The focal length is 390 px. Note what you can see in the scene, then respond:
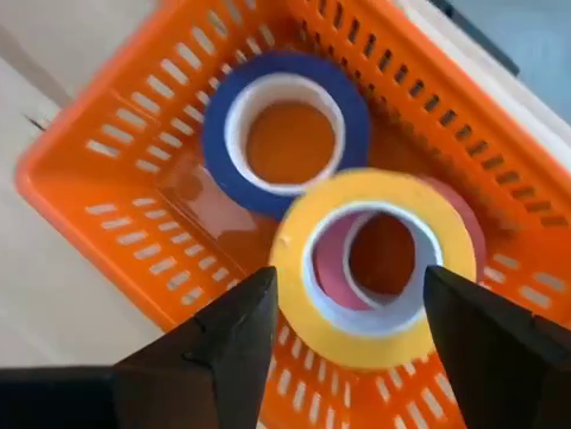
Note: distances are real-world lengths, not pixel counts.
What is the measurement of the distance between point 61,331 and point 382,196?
6.19 inches

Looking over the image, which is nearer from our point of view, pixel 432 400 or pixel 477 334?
pixel 477 334

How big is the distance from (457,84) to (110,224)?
0.12 metres

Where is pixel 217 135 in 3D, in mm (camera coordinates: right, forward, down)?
(-25, 146, -29)

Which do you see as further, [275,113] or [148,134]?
[275,113]

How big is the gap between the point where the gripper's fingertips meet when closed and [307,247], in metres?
0.02

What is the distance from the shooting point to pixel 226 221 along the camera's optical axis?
172 mm

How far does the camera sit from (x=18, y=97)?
181mm

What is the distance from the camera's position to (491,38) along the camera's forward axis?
17.1cm

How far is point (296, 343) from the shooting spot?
14.5cm

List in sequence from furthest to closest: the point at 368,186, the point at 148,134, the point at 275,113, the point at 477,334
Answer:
the point at 275,113, the point at 148,134, the point at 368,186, the point at 477,334

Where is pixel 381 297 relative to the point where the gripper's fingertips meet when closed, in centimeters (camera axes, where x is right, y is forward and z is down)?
(1.6, 3.8, 1.3)

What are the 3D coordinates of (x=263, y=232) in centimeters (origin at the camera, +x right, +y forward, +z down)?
(-0.9, 17.0, 0.8)

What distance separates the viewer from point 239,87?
0.14 metres

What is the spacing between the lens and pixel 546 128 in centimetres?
15.4

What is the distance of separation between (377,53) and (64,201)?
0.11 metres

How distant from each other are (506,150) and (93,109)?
0.12m

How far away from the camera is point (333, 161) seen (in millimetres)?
144

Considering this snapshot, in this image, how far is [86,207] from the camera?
0.13m

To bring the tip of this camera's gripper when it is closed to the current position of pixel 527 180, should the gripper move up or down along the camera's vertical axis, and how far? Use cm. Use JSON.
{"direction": "up", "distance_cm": 2.9}

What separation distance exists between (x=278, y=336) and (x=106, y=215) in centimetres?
7.2

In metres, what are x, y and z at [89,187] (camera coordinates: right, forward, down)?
(-0.065, 0.136, -0.009)

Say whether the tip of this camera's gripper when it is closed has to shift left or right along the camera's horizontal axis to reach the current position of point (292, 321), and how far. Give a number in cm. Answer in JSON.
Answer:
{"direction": "left", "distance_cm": 1.9}

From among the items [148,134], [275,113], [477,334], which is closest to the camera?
[477,334]

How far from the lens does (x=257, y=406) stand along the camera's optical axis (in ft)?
0.28

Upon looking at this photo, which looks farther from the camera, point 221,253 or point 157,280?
point 221,253

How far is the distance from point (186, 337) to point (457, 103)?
9.8cm
